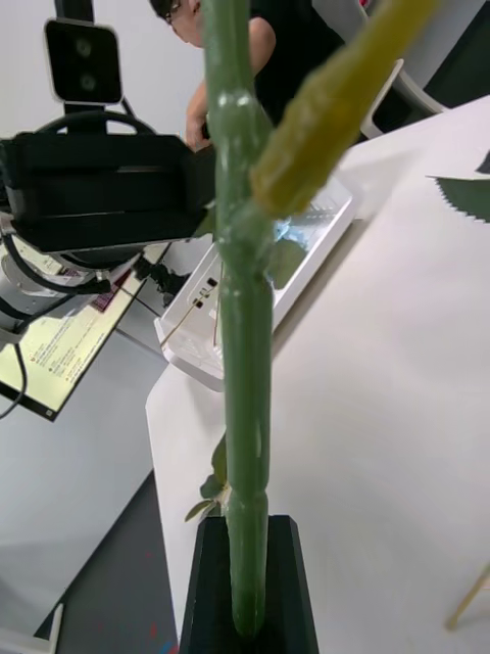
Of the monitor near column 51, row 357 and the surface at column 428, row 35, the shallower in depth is the monitor near column 51, row 357.
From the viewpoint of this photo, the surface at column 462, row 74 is 238.2 cm away.
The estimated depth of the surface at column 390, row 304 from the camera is 43.6 cm.
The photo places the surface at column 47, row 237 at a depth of 22.3 cm.
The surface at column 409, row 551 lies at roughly 27.0 cm from the camera.
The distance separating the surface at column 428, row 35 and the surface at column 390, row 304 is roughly 299.3 cm.
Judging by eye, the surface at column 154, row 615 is 174.8 cm from the camera.
